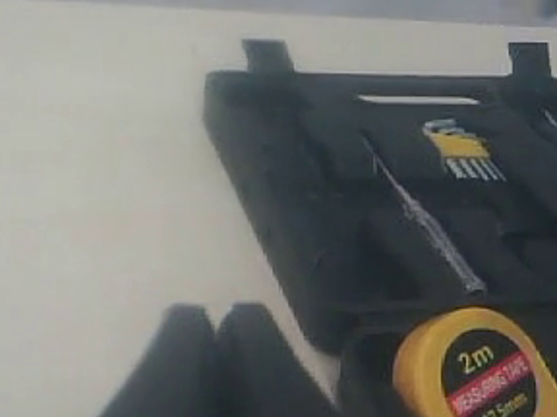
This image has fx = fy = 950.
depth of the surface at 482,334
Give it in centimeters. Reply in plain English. Looking through the camera, the surface at 482,334 is about 35.2cm away.
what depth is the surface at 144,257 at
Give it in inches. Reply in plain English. The distance between the lens and the surface at 144,257 is 17.4in.
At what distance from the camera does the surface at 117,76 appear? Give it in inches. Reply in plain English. The depth of the surface at 117,76 is 22.7in.
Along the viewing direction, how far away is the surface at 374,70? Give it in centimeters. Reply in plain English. From the lens, the surface at 374,70 is about 66.2cm away.
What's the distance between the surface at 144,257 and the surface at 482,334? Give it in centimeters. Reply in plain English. Measured in 3D, the distance from the surface at 144,257 to the surface at 482,334 is 16.4cm.
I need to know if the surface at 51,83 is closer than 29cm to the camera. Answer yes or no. No.
